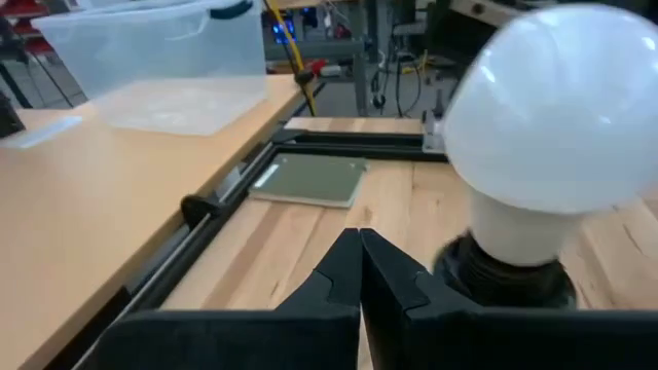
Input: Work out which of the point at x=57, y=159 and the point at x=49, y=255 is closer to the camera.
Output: The point at x=49, y=255.
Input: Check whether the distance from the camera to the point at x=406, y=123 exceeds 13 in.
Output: yes
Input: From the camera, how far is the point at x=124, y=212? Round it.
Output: Its depth is about 21 in.
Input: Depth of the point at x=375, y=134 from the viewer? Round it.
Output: Looks like 26 in.
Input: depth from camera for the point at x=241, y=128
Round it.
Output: I'd say 30 in.
